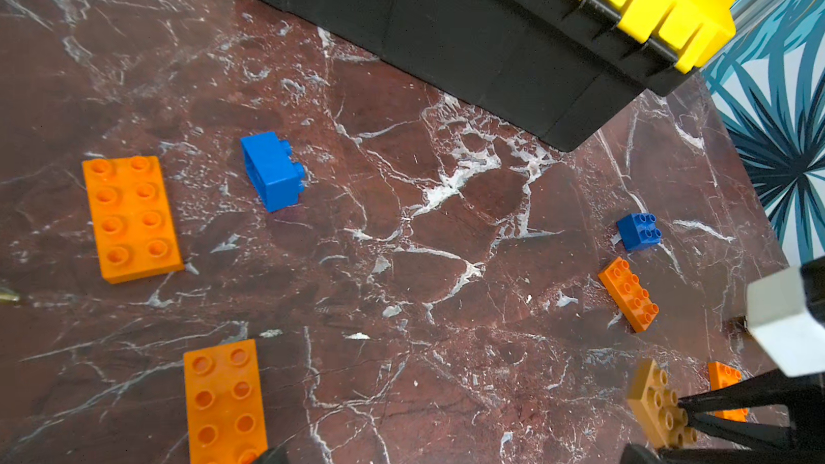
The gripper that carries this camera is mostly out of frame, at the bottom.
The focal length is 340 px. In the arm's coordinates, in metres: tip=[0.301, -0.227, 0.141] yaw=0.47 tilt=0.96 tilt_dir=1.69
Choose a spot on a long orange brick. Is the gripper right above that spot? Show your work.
Long orange brick: at (224, 417)
Where the gripper would land: (355, 442)
Offset right in the image ≈ -0.068 m
Offset up in the image ≈ 0.012 m
Image right, in the arm's axes = (cos(yaw), sin(yaw)) = (cos(0.47), sin(0.47)) = (0.892, 0.453)
Image up, in the arm's axes = (-sin(yaw), cos(yaw)) = (-0.453, 0.892)
Move = offset right × image right + offset up × image up = -0.068 × (0.892, 0.453) + 0.012 × (-0.453, 0.892) = (-0.066, -0.020) m
New position = tip + move = (0.301, -0.227) + (-0.066, -0.020) = (0.235, -0.247) m
Length of the move = √((-0.066)² + (-0.020)²) = 0.069 m
Lined up (within 0.02 m)? 0.069 ≥ 0.02, so no
